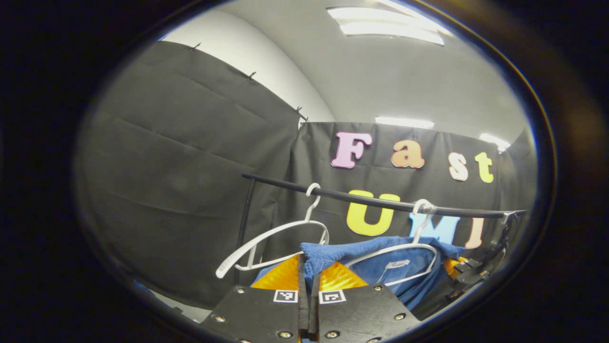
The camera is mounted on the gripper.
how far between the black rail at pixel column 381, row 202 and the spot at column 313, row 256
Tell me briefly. Roughly 19.2 cm in a straight line.
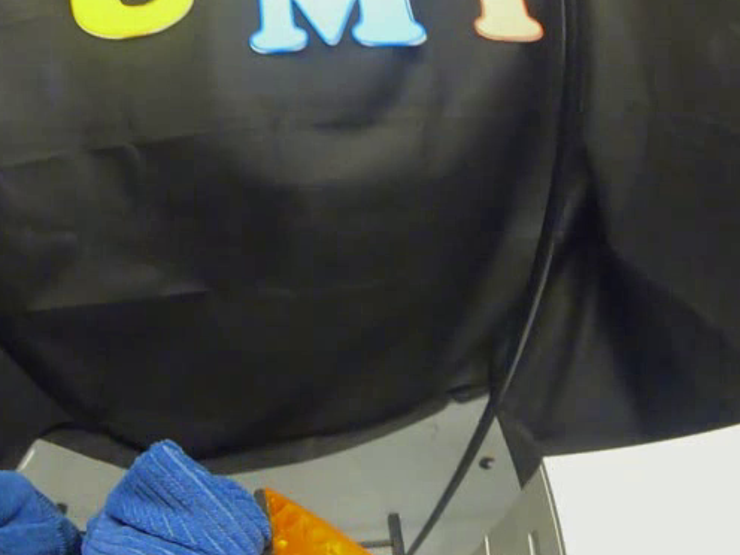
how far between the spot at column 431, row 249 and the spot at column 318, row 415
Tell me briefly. Roughly 55.5 cm in a straight line.
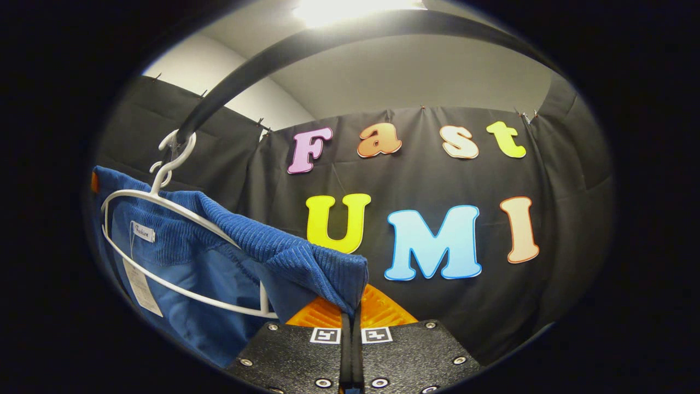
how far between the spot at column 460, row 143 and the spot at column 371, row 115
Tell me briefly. Roughly 55.2 cm in a straight line.
